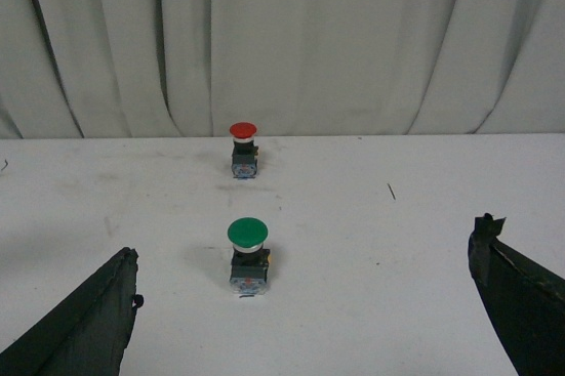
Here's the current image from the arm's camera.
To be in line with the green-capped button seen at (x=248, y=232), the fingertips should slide 0.015 m left.
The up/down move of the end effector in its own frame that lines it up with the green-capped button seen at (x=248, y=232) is 0.185 m down.
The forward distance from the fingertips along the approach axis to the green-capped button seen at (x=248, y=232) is 0.224 m.
